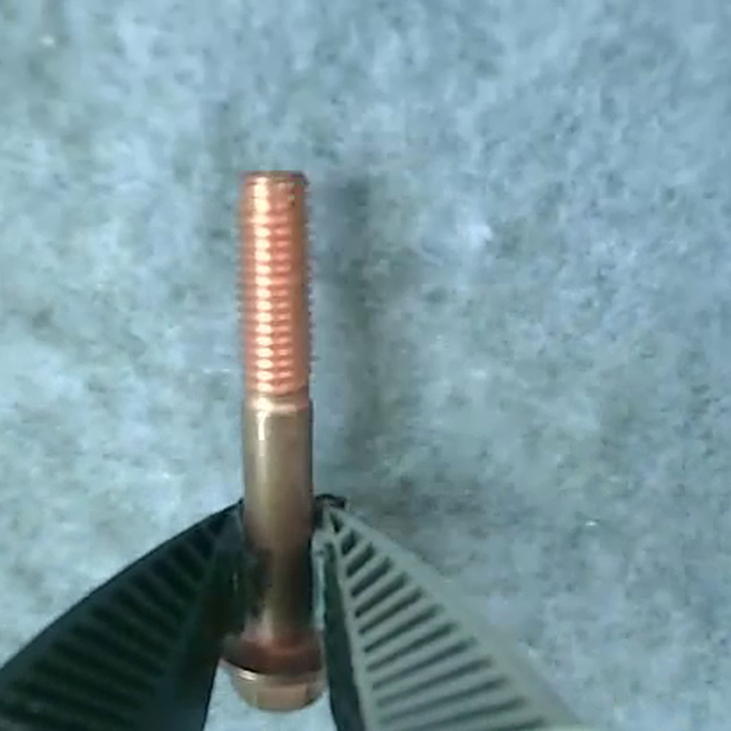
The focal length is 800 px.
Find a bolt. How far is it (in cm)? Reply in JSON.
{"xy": [272, 378], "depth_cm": 10.9}
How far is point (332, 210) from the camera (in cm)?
11.3
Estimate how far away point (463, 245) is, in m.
0.115
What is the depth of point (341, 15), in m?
0.101
